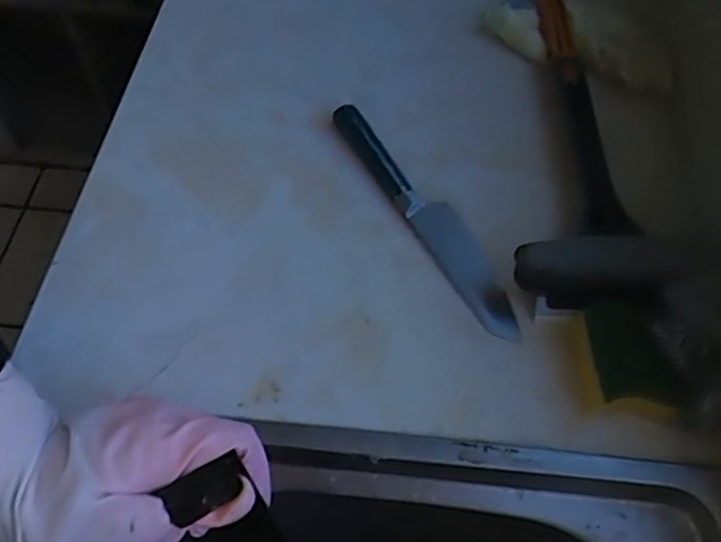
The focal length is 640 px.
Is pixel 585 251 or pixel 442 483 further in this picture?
pixel 585 251

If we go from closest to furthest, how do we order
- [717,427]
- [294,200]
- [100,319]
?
1. [717,427]
2. [100,319]
3. [294,200]

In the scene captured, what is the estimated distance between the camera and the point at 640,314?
0.428 m

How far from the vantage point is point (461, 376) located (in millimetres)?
428

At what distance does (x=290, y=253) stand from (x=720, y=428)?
30.6cm

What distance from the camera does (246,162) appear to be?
530 millimetres

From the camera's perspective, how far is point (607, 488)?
0.396 meters

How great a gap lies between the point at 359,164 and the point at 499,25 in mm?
236

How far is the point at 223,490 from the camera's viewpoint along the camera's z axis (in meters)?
0.326

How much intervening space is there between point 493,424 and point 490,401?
1.6 cm

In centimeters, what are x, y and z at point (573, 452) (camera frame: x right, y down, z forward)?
(13.3, 11.3, 40.2)

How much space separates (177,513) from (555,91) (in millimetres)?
471

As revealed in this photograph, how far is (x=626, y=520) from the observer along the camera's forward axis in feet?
1.304

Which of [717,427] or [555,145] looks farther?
[555,145]

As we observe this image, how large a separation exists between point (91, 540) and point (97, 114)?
1326 mm

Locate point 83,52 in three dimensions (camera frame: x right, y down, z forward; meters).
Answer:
(-0.593, -0.468, 1.378)

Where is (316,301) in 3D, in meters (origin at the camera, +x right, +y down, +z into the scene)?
(-0.032, 0.022, 0.461)

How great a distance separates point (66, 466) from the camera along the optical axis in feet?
1.018

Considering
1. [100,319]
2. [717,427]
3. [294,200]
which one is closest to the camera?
[717,427]

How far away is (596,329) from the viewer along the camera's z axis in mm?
434

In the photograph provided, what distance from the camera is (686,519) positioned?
0.395 m

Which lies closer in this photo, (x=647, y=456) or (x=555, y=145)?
(x=647, y=456)

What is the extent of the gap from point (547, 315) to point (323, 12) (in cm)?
78.3
